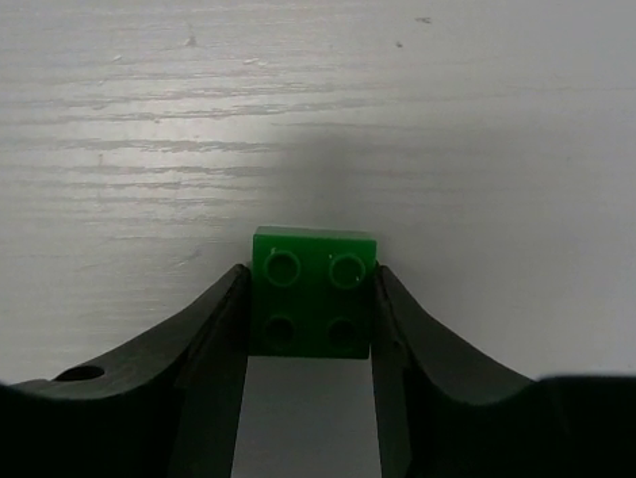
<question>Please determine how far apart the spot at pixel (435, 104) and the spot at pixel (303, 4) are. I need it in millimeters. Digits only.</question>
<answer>47</answer>
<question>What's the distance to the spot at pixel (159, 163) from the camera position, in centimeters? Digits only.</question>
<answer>15</answer>
